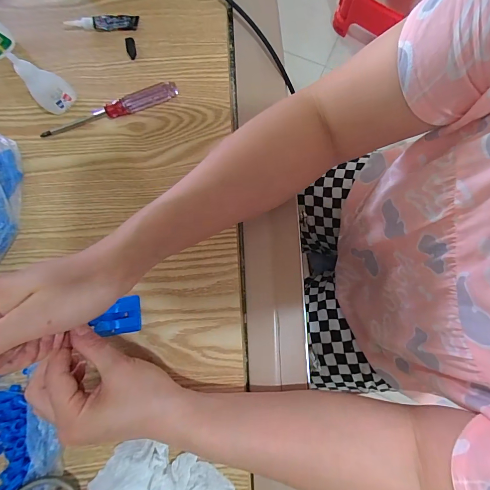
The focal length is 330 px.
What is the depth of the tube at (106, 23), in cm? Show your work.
Edges: (63, 23), (138, 23)
Actual size across the line of sight ~ 8.6 cm
Size in the image = 138 - 63 = 75 px
Depth = focal length * actual size / size in the image = 330 * 8.6 / 75 = 37.8 cm
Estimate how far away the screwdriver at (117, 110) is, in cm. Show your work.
Edges: (40, 137), (176, 87)
Actual size across the line of sight ~ 15.8 cm
Size in the image = sqrt((176 - 40)**2 + (137 - 87)**2) = 145 px
Depth = focal length * actual size / size in the image = 330 * 15.8 / 145 = 36.0 cm
